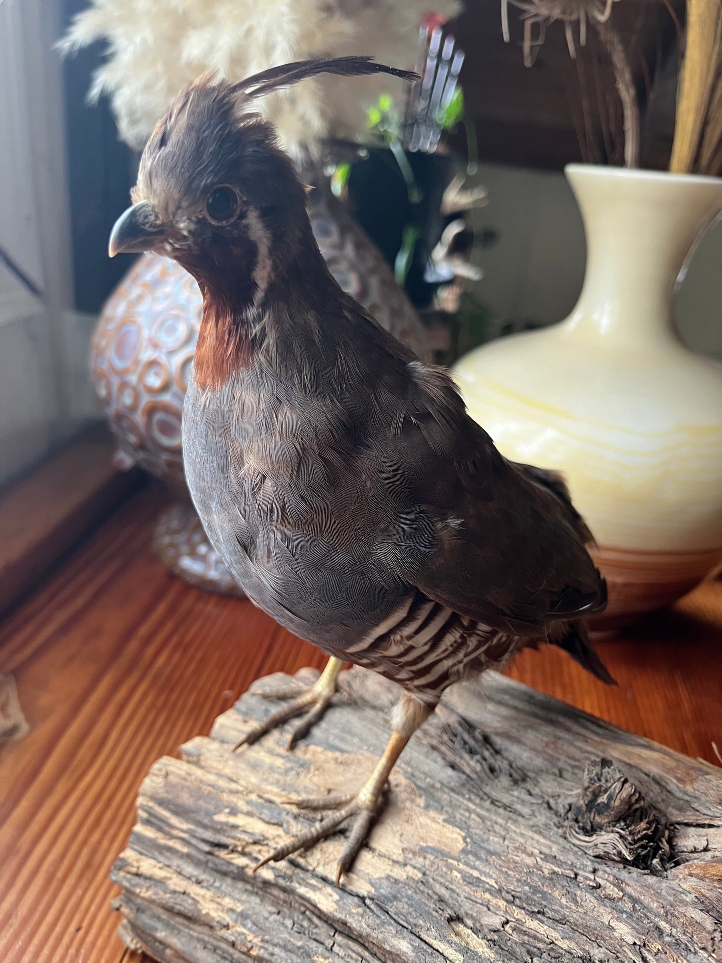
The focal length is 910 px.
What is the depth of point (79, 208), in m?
0.540
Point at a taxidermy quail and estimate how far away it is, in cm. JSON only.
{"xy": [341, 444], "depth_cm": 27.1}
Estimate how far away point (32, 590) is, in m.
0.505
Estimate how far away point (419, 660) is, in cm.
30.9
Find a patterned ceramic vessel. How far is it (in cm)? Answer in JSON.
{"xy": [166, 362], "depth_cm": 46.8}
